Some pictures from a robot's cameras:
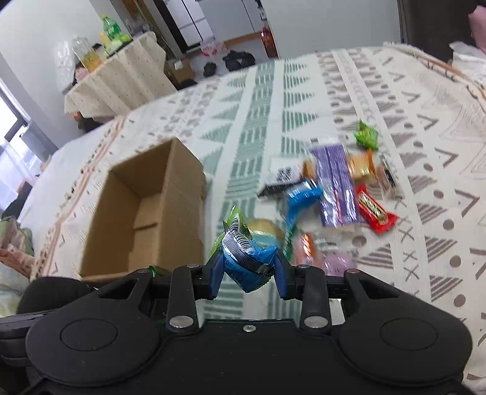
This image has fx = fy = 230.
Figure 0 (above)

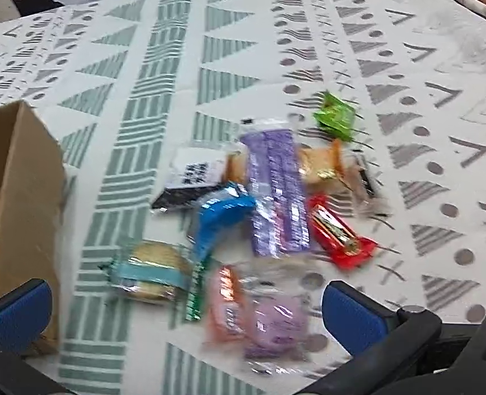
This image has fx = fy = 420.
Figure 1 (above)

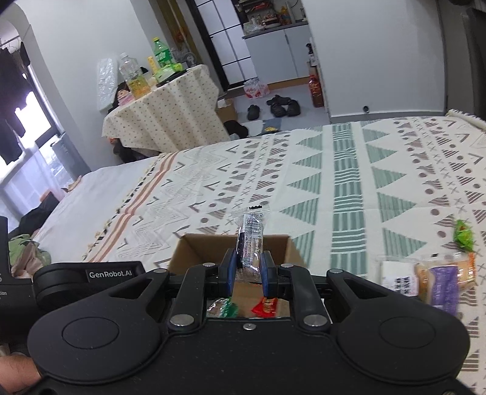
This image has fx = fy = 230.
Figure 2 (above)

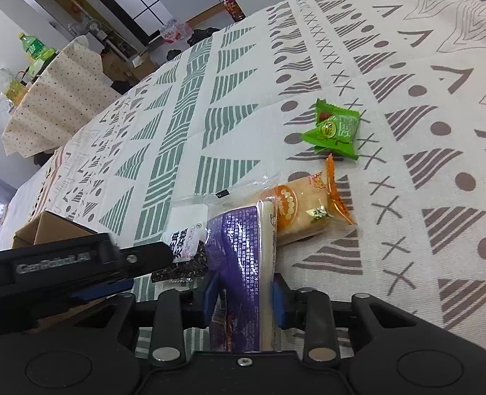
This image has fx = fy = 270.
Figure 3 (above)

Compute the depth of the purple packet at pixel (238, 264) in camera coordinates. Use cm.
12.8 cm.

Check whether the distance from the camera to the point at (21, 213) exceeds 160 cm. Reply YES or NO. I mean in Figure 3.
NO.

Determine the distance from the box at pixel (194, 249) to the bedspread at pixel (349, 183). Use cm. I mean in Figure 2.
30.9 cm.

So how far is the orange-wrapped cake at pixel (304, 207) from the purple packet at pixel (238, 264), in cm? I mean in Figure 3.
5.8 cm.

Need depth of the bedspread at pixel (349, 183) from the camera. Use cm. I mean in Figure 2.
41.2 cm.

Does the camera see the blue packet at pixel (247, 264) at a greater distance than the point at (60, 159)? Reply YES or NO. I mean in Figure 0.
NO.

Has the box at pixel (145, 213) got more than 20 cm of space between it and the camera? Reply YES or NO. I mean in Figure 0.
YES.

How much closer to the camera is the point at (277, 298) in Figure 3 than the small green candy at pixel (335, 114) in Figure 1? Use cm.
28.2 cm.

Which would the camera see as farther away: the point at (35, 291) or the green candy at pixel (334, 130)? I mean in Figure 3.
The green candy at pixel (334, 130).

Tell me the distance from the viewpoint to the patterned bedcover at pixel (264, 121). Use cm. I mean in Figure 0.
43.4 cm.

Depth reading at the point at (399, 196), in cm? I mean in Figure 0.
24.2 cm.

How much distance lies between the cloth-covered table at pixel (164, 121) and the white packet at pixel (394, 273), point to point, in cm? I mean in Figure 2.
93.7 cm.

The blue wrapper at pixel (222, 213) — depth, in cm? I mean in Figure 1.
30.1 cm.

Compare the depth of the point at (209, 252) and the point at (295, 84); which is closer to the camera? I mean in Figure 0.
The point at (209, 252).

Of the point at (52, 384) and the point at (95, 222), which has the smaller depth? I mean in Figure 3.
The point at (52, 384).

